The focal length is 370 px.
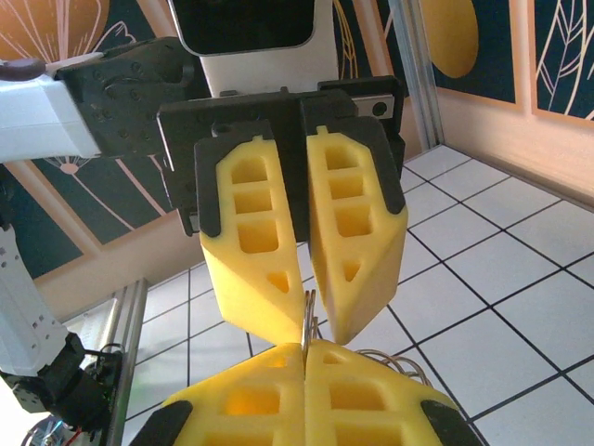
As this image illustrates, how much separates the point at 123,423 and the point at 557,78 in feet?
2.464

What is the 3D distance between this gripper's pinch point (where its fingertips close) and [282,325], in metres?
0.011

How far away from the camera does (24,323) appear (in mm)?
420

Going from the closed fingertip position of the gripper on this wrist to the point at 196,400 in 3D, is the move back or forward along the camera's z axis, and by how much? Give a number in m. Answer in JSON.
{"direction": "back", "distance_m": 0.029}

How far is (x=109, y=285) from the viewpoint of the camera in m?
0.808

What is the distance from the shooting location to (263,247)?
4.16 inches

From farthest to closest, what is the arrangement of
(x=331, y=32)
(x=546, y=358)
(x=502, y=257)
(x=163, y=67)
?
1. (x=502, y=257)
2. (x=546, y=358)
3. (x=163, y=67)
4. (x=331, y=32)

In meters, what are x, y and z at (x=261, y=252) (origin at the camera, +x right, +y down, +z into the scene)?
(-0.010, 0.007, 0.106)

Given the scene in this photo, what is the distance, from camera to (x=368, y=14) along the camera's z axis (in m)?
0.691

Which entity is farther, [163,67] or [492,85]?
[492,85]

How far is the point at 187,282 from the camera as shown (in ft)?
2.418

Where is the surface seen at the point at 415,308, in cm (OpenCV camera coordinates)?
(15.5, 10.6, 47.7)

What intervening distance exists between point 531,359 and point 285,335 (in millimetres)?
382

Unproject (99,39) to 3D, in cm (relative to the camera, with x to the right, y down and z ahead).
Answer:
(-32.9, -31.2, 60.6)

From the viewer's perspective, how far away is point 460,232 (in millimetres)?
553

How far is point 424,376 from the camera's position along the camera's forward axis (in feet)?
1.291

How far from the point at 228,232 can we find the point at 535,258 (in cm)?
48.8

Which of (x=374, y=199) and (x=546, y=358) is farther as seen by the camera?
(x=546, y=358)

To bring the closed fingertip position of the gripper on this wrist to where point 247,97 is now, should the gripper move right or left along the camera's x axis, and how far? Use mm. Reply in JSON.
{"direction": "left", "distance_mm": 20}

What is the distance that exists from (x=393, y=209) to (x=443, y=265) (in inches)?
17.85

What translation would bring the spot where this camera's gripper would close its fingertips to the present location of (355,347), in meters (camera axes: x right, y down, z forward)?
(0.073, 0.118, 0.371)

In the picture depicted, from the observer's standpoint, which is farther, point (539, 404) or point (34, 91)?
point (539, 404)

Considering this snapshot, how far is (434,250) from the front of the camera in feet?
1.789

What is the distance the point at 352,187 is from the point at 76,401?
560mm

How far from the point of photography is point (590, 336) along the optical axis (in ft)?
1.199

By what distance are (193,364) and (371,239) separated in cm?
52.2

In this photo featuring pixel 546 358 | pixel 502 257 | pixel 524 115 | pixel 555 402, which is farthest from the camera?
pixel 524 115
